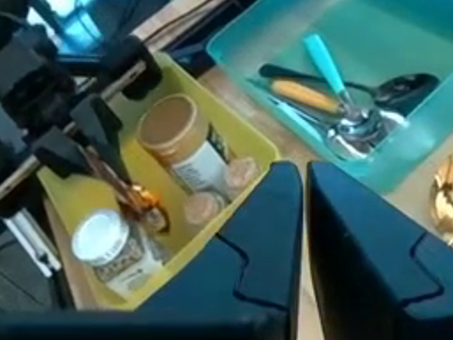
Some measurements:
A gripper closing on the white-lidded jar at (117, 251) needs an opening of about 4.5 centimeters.
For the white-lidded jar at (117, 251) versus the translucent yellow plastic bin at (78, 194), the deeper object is the translucent yellow plastic bin.
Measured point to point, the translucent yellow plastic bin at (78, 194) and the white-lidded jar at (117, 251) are 18.9 centimeters apart.
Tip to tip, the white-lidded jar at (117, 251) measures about 6.8 centimeters.
